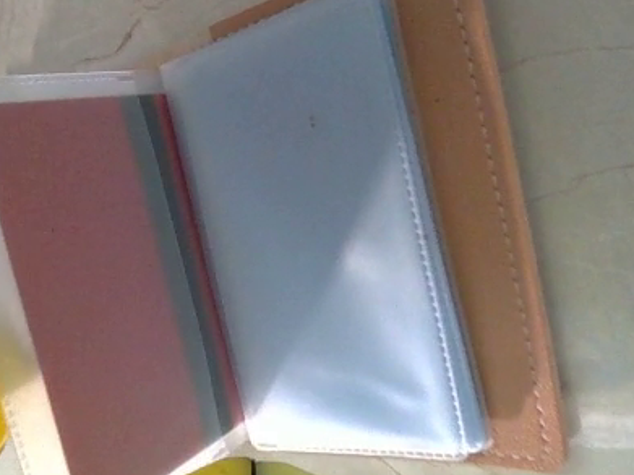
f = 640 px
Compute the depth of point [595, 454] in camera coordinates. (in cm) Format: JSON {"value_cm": 13.0}
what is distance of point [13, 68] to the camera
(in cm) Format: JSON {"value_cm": 19.1}
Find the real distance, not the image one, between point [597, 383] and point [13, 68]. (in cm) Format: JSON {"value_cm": 18.0}
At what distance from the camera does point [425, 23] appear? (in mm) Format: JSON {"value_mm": 121}
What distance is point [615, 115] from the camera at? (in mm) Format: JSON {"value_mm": 116}
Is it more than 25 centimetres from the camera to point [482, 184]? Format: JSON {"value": false}
